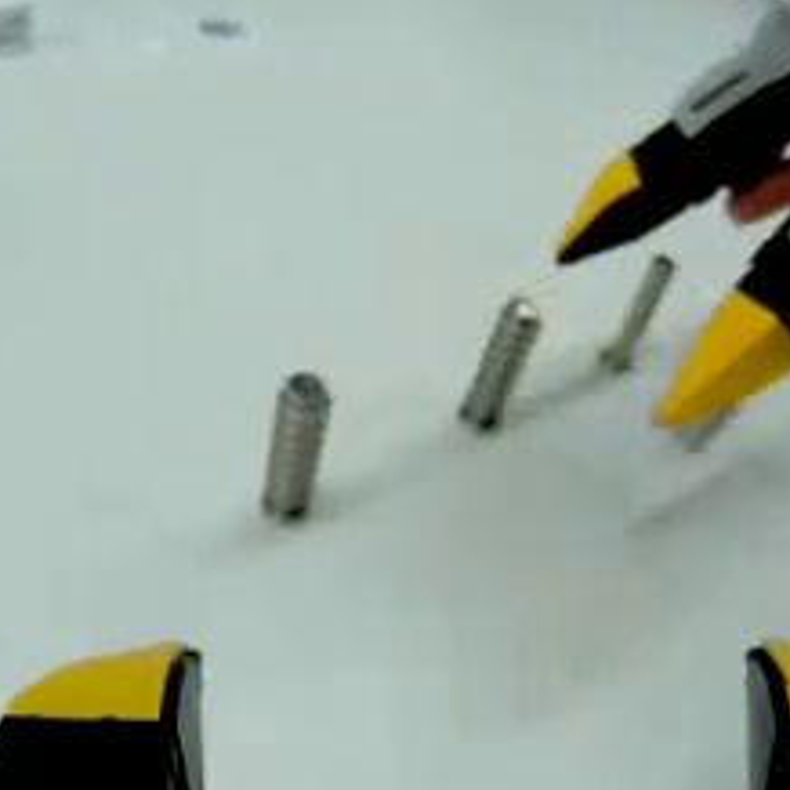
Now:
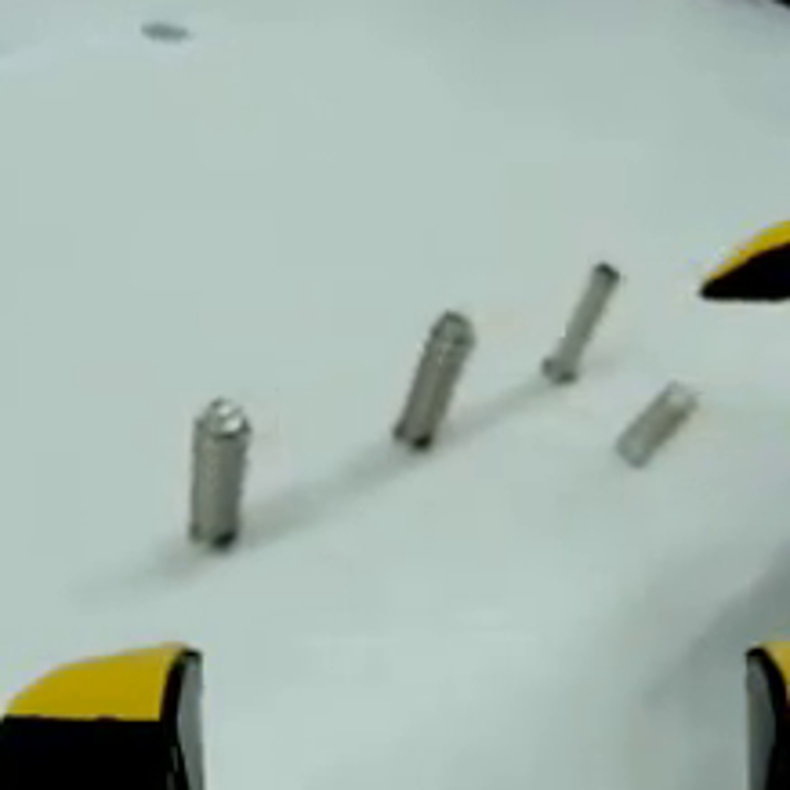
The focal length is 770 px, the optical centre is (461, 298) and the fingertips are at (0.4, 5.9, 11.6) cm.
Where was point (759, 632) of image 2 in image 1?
out of view
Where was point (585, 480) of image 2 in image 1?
[644, 463]
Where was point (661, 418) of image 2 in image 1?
[717, 404]
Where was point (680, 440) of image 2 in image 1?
[736, 425]
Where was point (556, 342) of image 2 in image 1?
[614, 330]
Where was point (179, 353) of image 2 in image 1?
[240, 337]
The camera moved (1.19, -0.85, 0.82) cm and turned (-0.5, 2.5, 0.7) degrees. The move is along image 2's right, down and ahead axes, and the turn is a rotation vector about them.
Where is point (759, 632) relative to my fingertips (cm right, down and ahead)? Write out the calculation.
Same point in image 1: out of view, so can't triangulate
Estimated depth: about 25.3 cm
Right of the camera: about 11.1 cm
Down from the camera: about 12.5 cm
Offset = (right, down, depth) - fingertips = (11.1, 12.5, 25.3) - (0.4, 5.9, 11.6) = (10.7, 6.6, 13.7) cm
Between the fingers? no
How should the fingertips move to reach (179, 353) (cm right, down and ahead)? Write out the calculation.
Same point in image 1: (240, 337)
Lens distortion: too large to triangulate
Estimated depth: about 28.5 cm
Right of the camera: about -11.0 cm
Down from the camera: about 2.1 cm
Offset = (right, down, depth) - fingertips = (-11.0, 2.1, 28.5) - (0.4, 5.9, 11.6) = (-11.4, -3.8, 16.9) cm
Between the fingers? no
